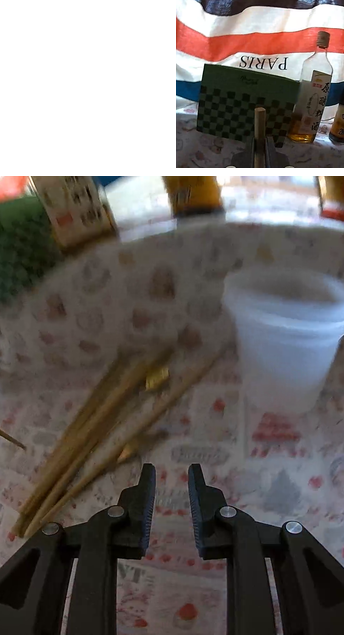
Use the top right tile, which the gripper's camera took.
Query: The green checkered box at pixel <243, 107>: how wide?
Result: 17.4 centimetres
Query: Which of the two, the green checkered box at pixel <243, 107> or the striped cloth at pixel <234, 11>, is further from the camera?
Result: the striped cloth
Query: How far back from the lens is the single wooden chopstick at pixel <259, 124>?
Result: 11.3 centimetres
